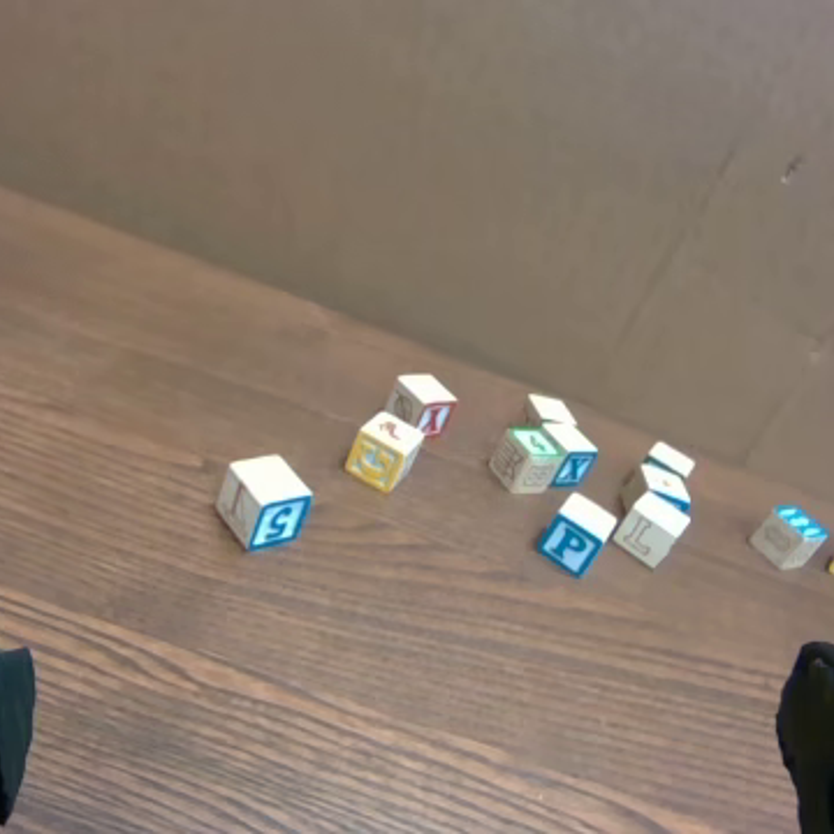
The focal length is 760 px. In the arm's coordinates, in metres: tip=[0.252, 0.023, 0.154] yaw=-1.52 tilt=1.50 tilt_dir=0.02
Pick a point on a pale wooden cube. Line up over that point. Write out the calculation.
Pale wooden cube: pixel (265, 501)
Spot straight below the gripper: below the picture
Gap right in the picture ≈ -0.002 m
Gap up in the picture ≈ 0.210 m
Picture right, in the arm's axes = (cos(yaw), sin(yaw)) = (cos(-1.52), sin(-1.52)) = (0.051, -0.999)
Picture up, in the arm's axes = (-sin(yaw), cos(yaw)) = (0.999, 0.051)
Move = gap right × picture right + gap up × picture up = -0.002 × (0.051, -0.999) + 0.210 × (0.999, 0.051) = (0.210, 0.013) m
New position = tip + move = (0.252, 0.023) + (0.210, 0.013) = (0.462, 0.036) m
Length of the move = √(0.210² + 0.013²) = 0.210 m
Lined up to begin with (within 0.02 m)? 0.210 ≥ 0.02, so no
